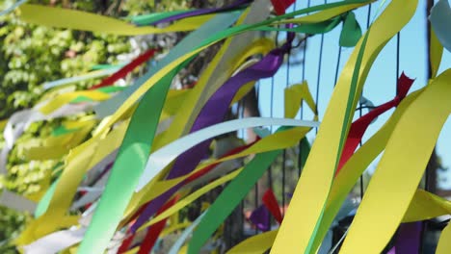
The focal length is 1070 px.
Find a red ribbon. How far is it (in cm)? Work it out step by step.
Location: (370, 117)
Opposite edges: (335, 174), (410, 78)
Apparent size = √((410 - 335)² + (174 - 78)²) = 122 px
Actual size ≈ 16.8 cm
Distance from the camera = focal length × actual size / apparent size = 1070 × 16.8 / 122 = 147.3 cm
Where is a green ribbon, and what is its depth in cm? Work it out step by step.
Location: (350, 32)
Opposite edges: (348, 46), (353, 12)
Apparent size = √((353 - 348)² + (46 - 12)²) = 34 px
Actual size ≈ 5.1 cm
Distance from the camera = focal length × actual size / apparent size = 1070 × 5.1 / 34 = 160.5 cm
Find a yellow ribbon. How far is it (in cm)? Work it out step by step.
Location: (98, 21)
Opposite edges: (21, 15), (208, 19)
Apparent size = √((208 - 21)² + (19 - 15)²) = 187 px
Actual size ≈ 32.4 cm
Distance from the camera = focal length × actual size / apparent size = 1070 × 32.4 / 187 = 185.4 cm
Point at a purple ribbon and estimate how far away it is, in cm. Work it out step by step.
Location: (216, 117)
Opposite edges: (131, 229), (289, 33)
Apparent size = √((289 - 131)² + (229 - 33)²) = 252 px
Actual size ≈ 40.6 cm
Distance from the camera = focal length × actual size / apparent size = 1070 × 40.6 / 252 = 172.4 cm
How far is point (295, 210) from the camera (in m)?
1.249
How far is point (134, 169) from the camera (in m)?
1.406
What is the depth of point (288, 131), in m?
1.634
